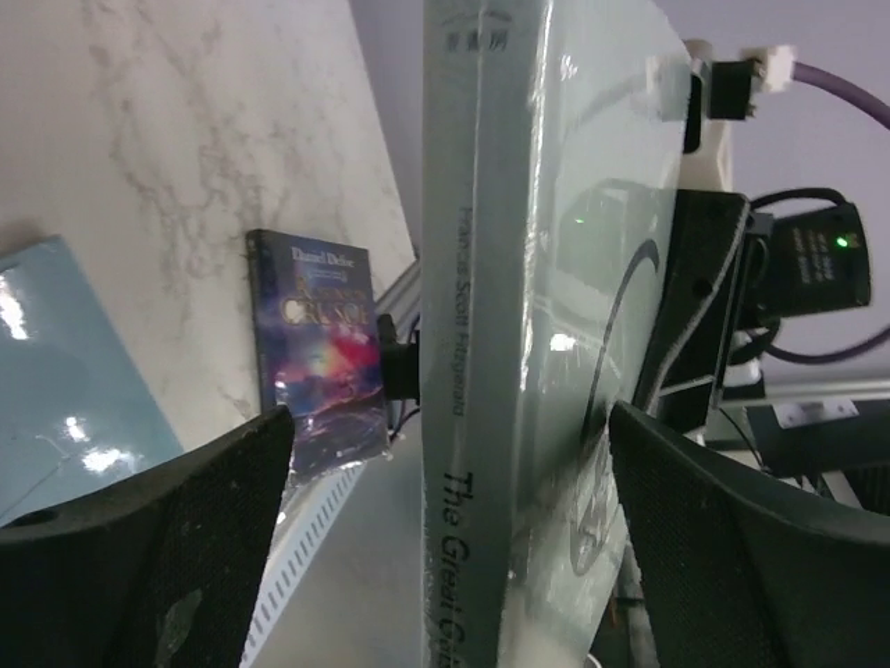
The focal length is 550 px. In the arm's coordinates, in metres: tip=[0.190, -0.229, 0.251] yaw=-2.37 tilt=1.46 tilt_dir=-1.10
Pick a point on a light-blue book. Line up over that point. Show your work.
Light-blue book: at (85, 425)
Going straight down, the gripper lands: left of the picture
Gap right in the picture ≈ 0.068 m
Gap up in the picture ≈ 0.026 m
Picture right, in the arm's axes = (cos(yaw), sin(yaw)) = (cos(-2.37), sin(-2.37)) = (-0.717, -0.697)
Picture up, in the arm's axes = (-sin(yaw), cos(yaw)) = (0.697, -0.717)
Move = gap right × picture right + gap up × picture up = 0.068 × (-0.717, -0.697) + 0.026 × (0.697, -0.717) = (-0.031, -0.066) m
New position = tip + move = (0.190, -0.229) + (-0.031, -0.066) = (0.159, -0.295) m
Length of the move = √((-0.031)² + (-0.066)²) = 0.073 m
Lined up before moving (within 0.02 m)? 0.073 ≥ 0.02, so no
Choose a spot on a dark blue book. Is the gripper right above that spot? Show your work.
Dark blue book: at (313, 298)
Going straight down, the gripper lands: left of the picture
Gap right in the picture ≈ 0.237 m
Gap up in the picture ≈ 0.175 m
Picture right, in the arm's axes = (cos(yaw), sin(yaw)) = (cos(-2.37), sin(-2.37)) = (-0.717, -0.697)
Picture up, in the arm's axes = (-sin(yaw), cos(yaw)) = (0.697, -0.717)
Move = gap right × picture right + gap up × picture up = 0.237 × (-0.717, -0.697) + 0.175 × (0.697, -0.717) = (-0.048, -0.291) m
New position = tip + move = (0.190, -0.229) + (-0.048, -0.291) = (0.142, -0.520) m
Length of the move = √((-0.048)² + (-0.291)²) = 0.295 m
Lined up (within 0.02 m)? 0.295 ≥ 0.02, so no
